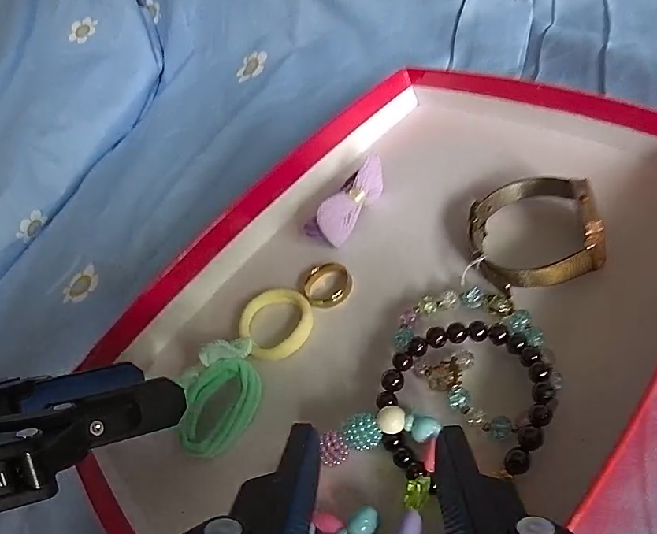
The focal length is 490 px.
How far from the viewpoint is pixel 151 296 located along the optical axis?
23.5 cm

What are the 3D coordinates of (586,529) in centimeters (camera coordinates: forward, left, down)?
(10.9, -7.3, 7.4)

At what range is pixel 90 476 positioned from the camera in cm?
17.5

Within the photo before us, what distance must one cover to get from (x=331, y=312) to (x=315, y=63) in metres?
0.337

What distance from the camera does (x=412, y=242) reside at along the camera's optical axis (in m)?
0.222

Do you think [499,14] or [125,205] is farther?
[125,205]

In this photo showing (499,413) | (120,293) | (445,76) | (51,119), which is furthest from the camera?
(51,119)

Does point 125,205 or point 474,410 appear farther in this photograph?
point 125,205

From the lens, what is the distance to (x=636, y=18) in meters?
0.277

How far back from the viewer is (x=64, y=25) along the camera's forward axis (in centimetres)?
62.5

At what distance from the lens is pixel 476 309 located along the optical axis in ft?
0.591

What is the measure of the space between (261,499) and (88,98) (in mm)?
694

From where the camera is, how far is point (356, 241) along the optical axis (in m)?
0.238

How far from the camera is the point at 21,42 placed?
59.4 cm

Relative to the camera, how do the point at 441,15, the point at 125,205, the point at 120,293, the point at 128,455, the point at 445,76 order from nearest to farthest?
the point at 128,455
the point at 445,76
the point at 120,293
the point at 441,15
the point at 125,205

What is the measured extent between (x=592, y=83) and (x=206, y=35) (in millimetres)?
524

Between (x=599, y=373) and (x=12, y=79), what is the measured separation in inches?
31.29

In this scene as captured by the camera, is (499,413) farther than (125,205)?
No

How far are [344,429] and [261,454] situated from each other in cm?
4.0

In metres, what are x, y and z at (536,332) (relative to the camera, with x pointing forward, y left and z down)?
(0.159, -0.074, 0.023)

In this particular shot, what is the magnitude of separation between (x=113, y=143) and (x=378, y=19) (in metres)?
0.412

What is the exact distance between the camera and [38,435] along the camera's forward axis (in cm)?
11.7

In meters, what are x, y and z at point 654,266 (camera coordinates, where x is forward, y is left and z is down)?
(0.156, -0.125, -0.003)
